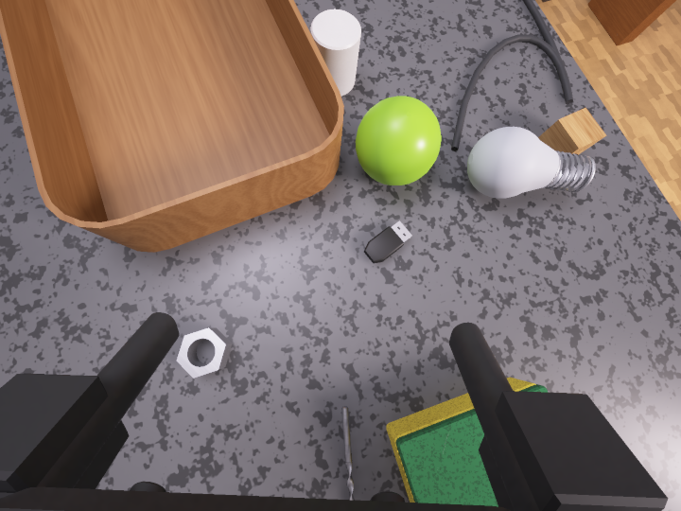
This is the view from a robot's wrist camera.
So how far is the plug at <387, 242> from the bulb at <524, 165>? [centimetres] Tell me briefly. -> Just about 9.8 centimetres.
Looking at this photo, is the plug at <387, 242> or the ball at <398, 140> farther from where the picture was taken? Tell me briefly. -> My answer is the plug.
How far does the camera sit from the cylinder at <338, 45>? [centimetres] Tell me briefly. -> Approximately 20.2 centimetres.
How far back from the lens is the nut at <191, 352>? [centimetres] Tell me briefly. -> Maybe 18.7 centimetres.
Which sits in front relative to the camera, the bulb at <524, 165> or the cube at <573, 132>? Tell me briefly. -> The bulb, it seems.
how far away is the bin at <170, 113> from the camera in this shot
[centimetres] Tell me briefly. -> The depth is 23.0 centimetres.
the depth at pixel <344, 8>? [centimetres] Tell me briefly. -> It's 26.7 centimetres away.
